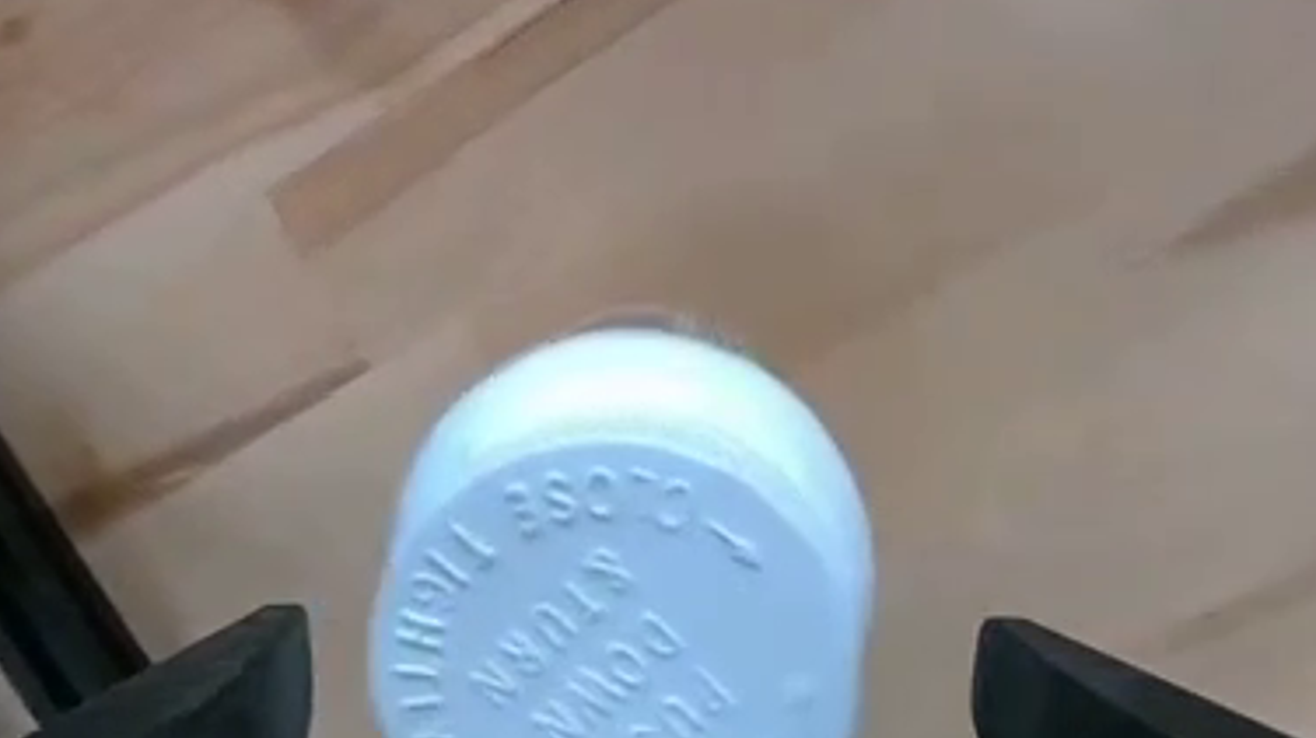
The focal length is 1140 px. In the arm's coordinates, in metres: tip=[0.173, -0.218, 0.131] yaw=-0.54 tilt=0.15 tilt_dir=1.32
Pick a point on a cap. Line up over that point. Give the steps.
Cap: pixel (631, 575)
Going straight down, the gripper lands at: (659, 655)
Offset right in the image ≈ -0.002 m
Offset up in the image ≈ 0.008 m
Image right, in the arm's axes = (cos(yaw), sin(yaw)) = (cos(-0.54), sin(-0.54)) = (0.858, -0.514)
Image up, in the arm's axes = (-sin(yaw), cos(yaw)) = (0.514, 0.858)
Move = offset right · image right + offset up · image up = -0.002 · (0.858, -0.514) + 0.008 · (0.514, 0.858) = (0.002, 0.008) m
Goal = tip + move = (0.173, -0.218) + (0.002, 0.008) = (0.175, -0.210) m
Length of the move = √(0.002² + 0.008²) = 0.008 m
Already lined up (within 0.02 m)? 0.008 < 0.02, so yes
